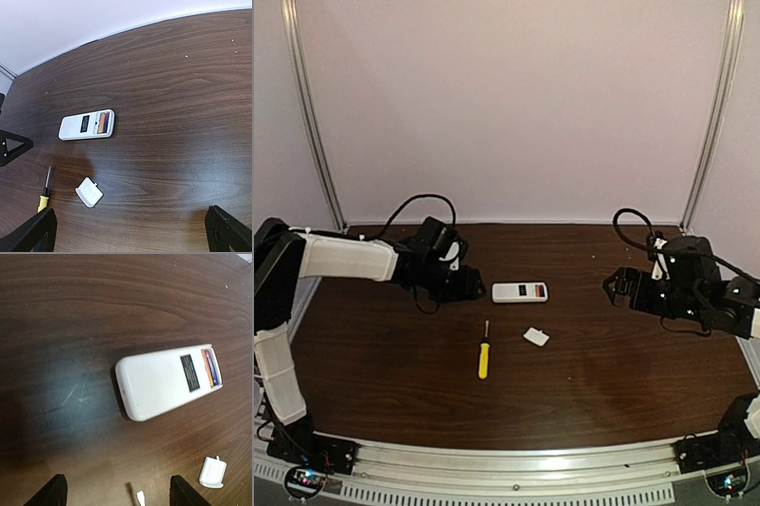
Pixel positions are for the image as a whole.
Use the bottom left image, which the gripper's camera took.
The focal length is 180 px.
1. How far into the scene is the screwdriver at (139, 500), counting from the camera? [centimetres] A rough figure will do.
around 16cm
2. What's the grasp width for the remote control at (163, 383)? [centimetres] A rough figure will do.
around 5cm
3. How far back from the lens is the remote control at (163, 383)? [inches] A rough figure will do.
around 6in
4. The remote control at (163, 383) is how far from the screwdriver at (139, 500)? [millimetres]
around 115mm
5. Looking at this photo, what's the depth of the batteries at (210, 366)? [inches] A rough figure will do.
around 8in
